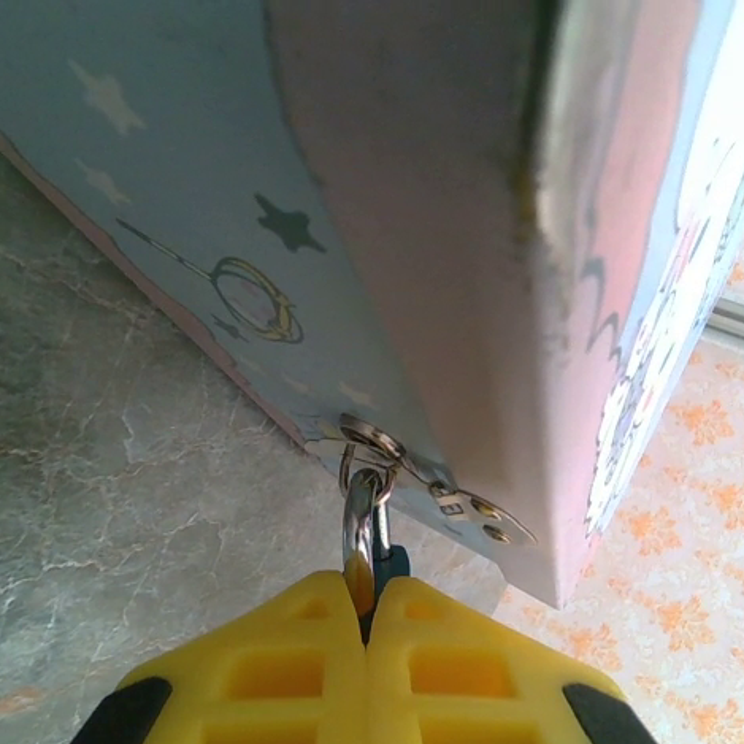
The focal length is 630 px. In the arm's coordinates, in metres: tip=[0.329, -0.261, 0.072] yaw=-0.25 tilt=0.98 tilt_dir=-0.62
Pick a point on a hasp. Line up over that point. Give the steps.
Hasp: pixel (405, 460)
Where the gripper would land: (113, 441)
Gap right in the picture ~ 0.020 m
Gap up in the picture ~ 0.011 m (measured parallel to the ground, though from here the point appears below the landing spot)
Picture right, in the arm's axes = (cos(yaw), sin(yaw)) = (cos(-0.25), sin(-0.25)) = (0.969, -0.247)
Picture up, in the arm's axes = (-sin(yaw), cos(yaw)) = (0.247, 0.969)
Move = gap right * picture right + gap up * picture up = 0.020 * (0.969, -0.247) + 0.011 * (0.247, 0.969) = (0.022, 0.006) m
New position = tip + move = (0.329, -0.261) + (0.022, 0.006) = (0.351, -0.255) m
Distance to move = sqrt(0.022**2 + 0.006**2) = 0.023 m
Lined up to begin with (within 0.02 m)? 0.023 >= 0.02, so no
